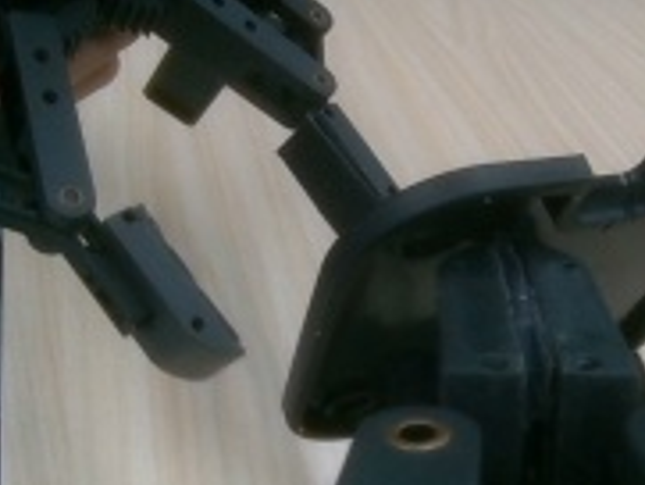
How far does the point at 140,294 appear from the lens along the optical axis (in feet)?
0.553

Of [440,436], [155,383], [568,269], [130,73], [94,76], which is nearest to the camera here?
[440,436]

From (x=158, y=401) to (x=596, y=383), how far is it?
20.4 cm

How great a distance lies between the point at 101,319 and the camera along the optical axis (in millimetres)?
277

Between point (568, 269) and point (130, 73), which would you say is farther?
point (130, 73)

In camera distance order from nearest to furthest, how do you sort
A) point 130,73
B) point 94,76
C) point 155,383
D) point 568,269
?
1. point 568,269
2. point 94,76
3. point 155,383
4. point 130,73

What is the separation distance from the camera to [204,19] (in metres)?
0.204

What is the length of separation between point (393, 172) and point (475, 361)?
28.5cm

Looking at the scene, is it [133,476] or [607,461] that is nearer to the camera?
[607,461]

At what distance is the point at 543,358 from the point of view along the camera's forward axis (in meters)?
0.077

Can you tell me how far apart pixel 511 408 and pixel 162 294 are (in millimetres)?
106

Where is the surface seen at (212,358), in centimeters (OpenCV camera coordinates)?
(-2.3, 2.5, 16.9)

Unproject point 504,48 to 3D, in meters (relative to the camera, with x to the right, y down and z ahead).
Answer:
(0.109, -0.116, 0.453)

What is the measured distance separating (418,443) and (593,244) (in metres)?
0.060

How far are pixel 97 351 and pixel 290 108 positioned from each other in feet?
0.361

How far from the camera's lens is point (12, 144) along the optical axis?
0.581 feet

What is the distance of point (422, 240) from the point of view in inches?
3.94

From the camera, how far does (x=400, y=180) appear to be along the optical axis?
353mm

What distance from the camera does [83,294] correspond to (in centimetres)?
28.4

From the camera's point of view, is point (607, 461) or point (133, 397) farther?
point (133, 397)

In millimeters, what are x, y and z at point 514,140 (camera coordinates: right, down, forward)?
(98, -52, 385)

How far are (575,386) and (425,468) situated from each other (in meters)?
0.018

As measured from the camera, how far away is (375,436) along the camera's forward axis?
6.8cm
